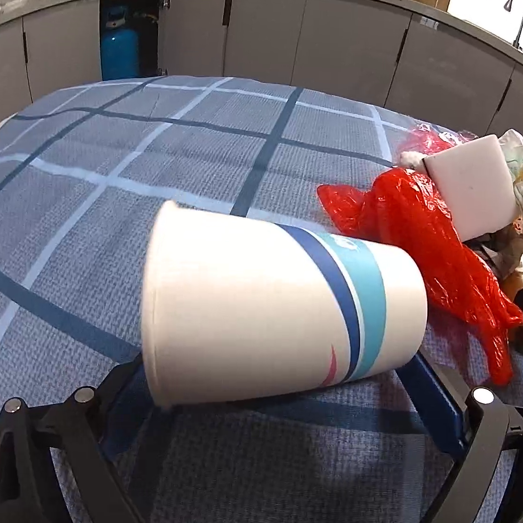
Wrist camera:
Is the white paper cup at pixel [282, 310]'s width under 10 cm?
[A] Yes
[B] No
A
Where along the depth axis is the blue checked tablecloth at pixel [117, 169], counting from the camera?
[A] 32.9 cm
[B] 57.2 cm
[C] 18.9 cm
C
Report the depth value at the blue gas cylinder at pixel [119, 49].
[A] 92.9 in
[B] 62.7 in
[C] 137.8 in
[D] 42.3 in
D
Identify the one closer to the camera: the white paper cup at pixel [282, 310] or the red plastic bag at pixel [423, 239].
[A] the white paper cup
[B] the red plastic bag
A
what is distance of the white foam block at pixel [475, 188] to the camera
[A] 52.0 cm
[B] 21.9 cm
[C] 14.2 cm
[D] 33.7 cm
C
